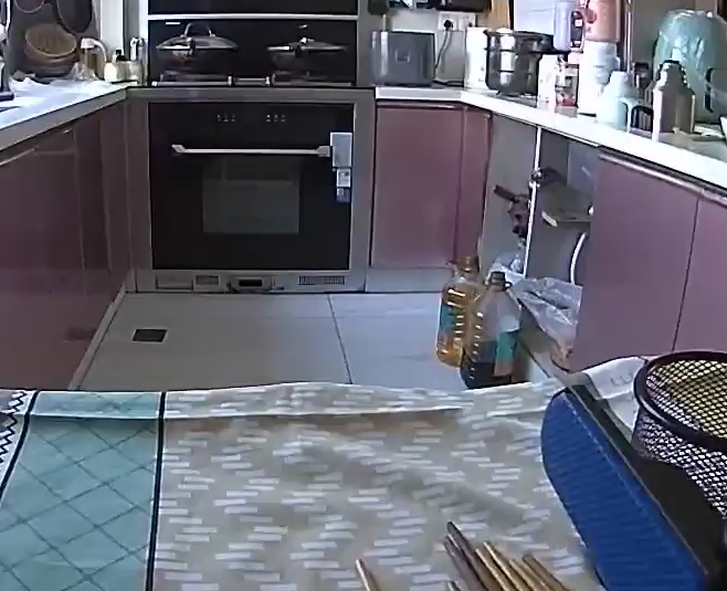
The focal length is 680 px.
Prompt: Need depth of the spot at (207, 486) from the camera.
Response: Looks like 0.32 m.

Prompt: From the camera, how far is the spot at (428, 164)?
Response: Around 2.41 m.

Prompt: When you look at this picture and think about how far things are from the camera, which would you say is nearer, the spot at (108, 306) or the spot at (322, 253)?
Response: The spot at (108, 306) is in front.

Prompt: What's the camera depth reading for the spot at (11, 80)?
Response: 2.14 m.

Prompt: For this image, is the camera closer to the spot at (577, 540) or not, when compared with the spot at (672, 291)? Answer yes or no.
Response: Yes.

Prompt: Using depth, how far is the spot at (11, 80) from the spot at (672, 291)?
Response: Best guess: 2.22 m.

